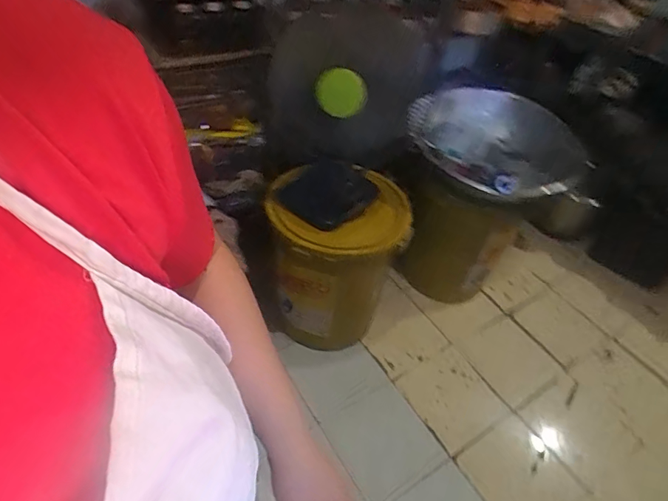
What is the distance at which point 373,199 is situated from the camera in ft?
4.49

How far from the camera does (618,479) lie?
155.0 centimetres

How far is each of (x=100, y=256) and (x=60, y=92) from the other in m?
0.07

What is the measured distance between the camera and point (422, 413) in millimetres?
1528

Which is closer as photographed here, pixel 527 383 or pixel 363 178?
pixel 363 178

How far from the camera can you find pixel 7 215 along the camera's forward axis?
0.522 feet

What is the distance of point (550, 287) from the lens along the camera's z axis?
235.6 centimetres

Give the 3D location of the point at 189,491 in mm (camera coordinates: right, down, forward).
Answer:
(-63, 105, 188)

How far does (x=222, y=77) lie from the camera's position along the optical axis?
1.41 m

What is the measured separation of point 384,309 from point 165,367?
1.65 metres

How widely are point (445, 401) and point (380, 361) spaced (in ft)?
0.87

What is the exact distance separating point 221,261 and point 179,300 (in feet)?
0.72

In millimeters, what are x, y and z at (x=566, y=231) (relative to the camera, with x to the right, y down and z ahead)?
(1210, -98, 2246)

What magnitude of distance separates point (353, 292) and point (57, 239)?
4.567 feet

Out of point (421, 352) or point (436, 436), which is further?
point (421, 352)

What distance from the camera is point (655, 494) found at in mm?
1476

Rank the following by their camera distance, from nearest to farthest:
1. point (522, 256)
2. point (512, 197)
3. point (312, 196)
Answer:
point (512, 197), point (312, 196), point (522, 256)

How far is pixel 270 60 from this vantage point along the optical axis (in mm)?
1263

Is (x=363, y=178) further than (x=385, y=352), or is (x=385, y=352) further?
(x=385, y=352)

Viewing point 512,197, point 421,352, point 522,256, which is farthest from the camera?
point 522,256

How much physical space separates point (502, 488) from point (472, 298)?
809mm

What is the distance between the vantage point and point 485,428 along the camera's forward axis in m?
1.46

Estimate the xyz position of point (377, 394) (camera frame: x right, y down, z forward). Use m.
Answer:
(0.152, 0.510, 1.521)
